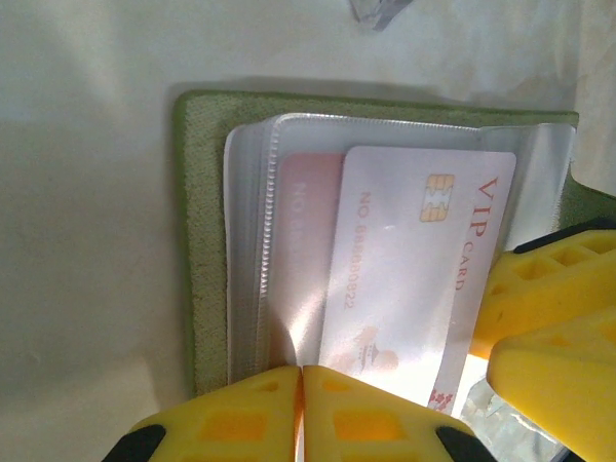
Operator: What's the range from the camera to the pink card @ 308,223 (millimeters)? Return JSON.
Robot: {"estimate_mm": 82}
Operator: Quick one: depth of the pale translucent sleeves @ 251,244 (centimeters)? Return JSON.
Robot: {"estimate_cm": 7.8}
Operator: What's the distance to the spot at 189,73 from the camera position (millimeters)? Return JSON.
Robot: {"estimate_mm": 69}
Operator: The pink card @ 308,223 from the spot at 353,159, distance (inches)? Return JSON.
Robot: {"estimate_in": 0.6}
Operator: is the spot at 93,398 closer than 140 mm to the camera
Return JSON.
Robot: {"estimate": true}
